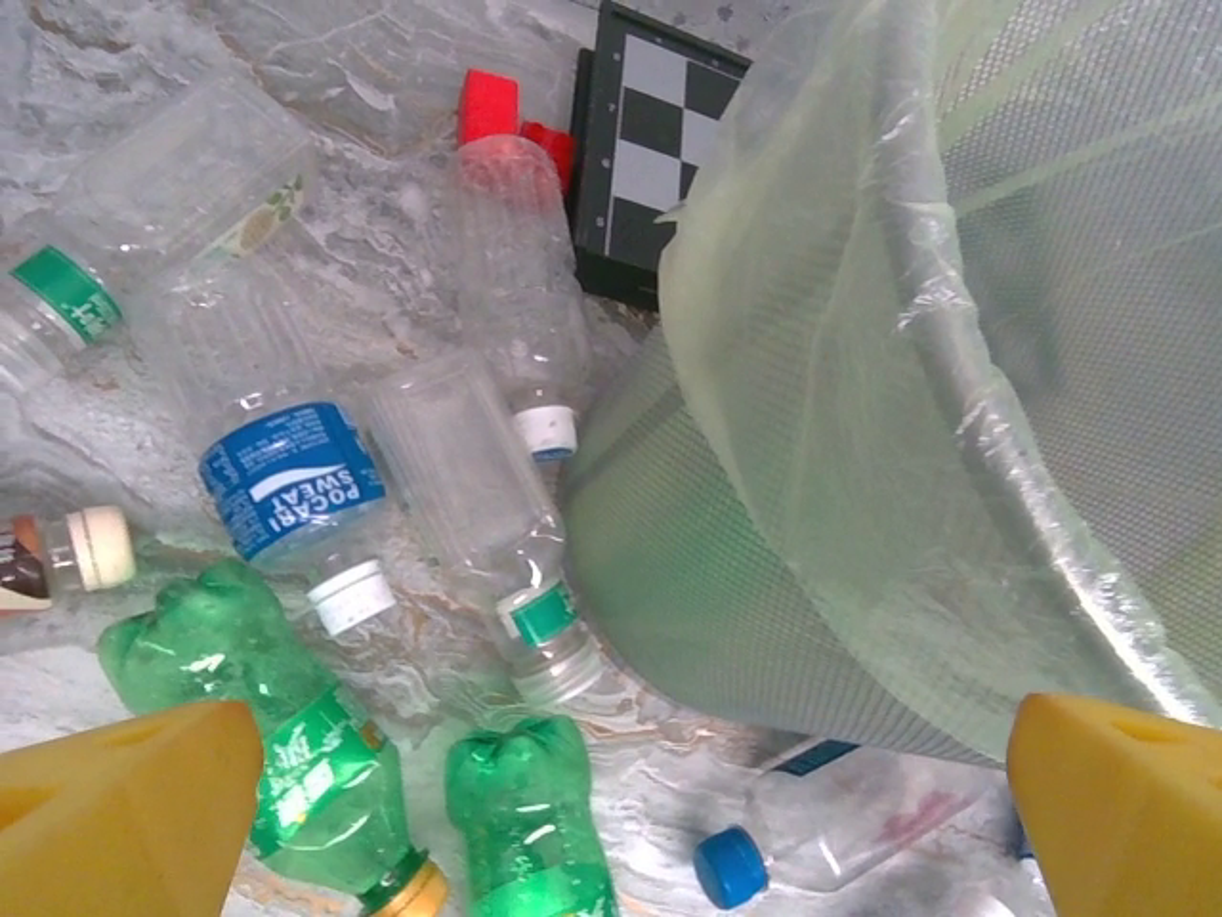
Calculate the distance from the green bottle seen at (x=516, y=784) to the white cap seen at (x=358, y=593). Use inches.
Roughly 4 in in a straight line.

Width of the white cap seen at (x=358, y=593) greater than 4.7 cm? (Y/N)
N

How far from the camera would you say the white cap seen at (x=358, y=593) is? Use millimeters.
About 303 mm.

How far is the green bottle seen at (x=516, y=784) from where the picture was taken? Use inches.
About 12 in.

